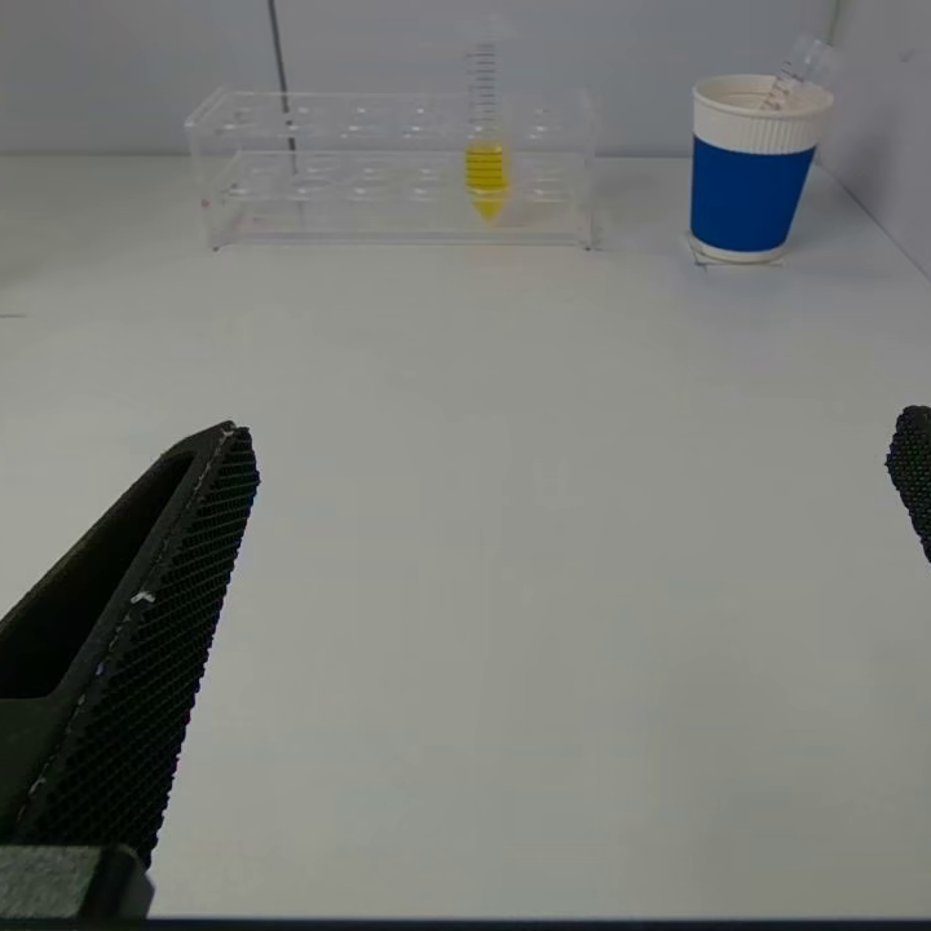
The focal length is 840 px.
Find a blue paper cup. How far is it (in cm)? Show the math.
Location: (757, 144)
Opposite edges: (757, 261), (764, 75)
Size in the image = √((764 - 757)² + (261 - 75)²) = 186 px
Actual size ≈ 10.9 cm
Distance = focal length · actual size / size in the image = 840 · 10.9 / 186 = 49.2 cm
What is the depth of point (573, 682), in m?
0.264
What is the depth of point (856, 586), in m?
0.298
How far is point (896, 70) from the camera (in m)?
0.525
